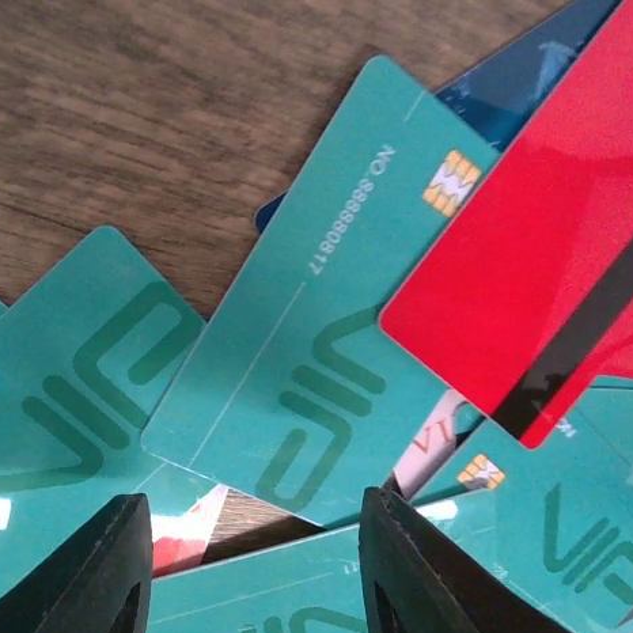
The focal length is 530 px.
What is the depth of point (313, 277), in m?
0.10
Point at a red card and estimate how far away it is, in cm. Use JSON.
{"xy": [549, 288], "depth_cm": 11.4}
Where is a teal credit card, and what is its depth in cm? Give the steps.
Pixel: (292, 381)
Endpoints: (246, 492), (466, 125)
Size in pixels = √((466 - 246)² + (492 - 125)²) = 428 px
Actual size ≈ 8.5 cm
Distance = focal length · actual size / size in pixels = 530 · 8.5 / 428 = 10.5 cm
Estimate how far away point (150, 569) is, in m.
0.10
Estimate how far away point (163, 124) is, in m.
0.09
